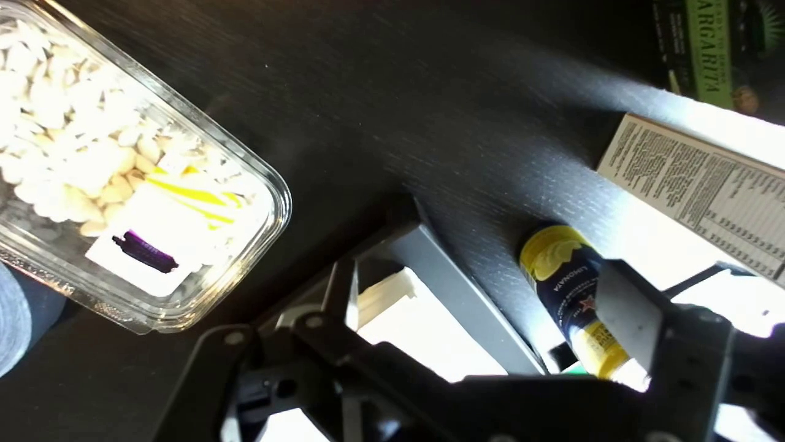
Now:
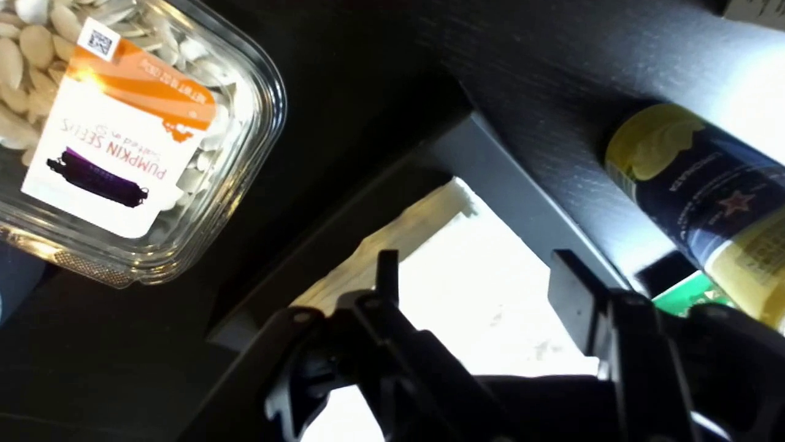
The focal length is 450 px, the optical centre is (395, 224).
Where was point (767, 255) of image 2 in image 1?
[601, 340]
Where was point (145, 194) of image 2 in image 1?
[177, 264]
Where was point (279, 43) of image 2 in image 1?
[286, 161]
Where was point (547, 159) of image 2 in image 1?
[478, 257]
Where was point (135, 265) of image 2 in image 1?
[155, 317]
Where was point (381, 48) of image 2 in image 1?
[360, 170]
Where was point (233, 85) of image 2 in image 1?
[254, 194]
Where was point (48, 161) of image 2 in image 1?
[113, 237]
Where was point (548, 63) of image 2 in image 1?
[478, 191]
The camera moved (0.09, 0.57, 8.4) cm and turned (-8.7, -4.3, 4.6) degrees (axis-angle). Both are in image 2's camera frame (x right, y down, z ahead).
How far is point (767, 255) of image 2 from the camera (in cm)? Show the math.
In image 1: (601, 340)
Lens distortion: small
With the camera's turn undone = (601, 340) rotated by (8.7, 4.3, -4.6) degrees = (644, 254)
Disparity in x = 644 − 767 = -123 px
Pixels from centre = 644 − 395 = 249 px
Depth = (focal length × move right − pixels from centre × move ahead) / disparity = (450 × 0.09 − 249 × 8.4) / (-123) = (40.5 − 2091.6) / (-123) = -2051.1 / (-123) = 16.7 cm
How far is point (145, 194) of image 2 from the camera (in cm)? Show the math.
In image 1: (177, 264)
Lens distortion: small
With the camera's turn undone = (177, 264) rotated by (8.7, 4.3, -4.6) degrees = (219, 211)
Disparity in x = 219 − 145 = 74 px
Pixels from centre = 219 − 395 = -176 px
Depth = (focal length × move right − pixels from centre × move ahead) / disparity = (450 × 0.09 − (-176) × 8.4) / 74 = (40.5 − (-1478.4)) / 74 = 1518.9 / 74 = 20.5 cm
